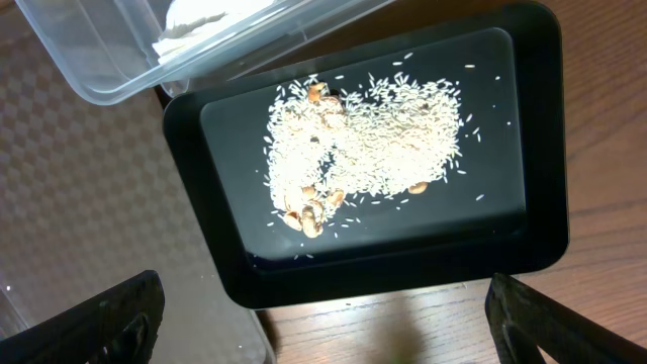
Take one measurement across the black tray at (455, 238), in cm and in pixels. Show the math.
Real size ≈ 27.3 cm
Edges: (200, 225), (563, 126)
Size in pixels = √((563 − 200)² + (225 − 126)²) = 376 px
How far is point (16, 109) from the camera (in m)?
0.29
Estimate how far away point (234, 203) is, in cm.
29.8
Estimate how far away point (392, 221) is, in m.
0.29
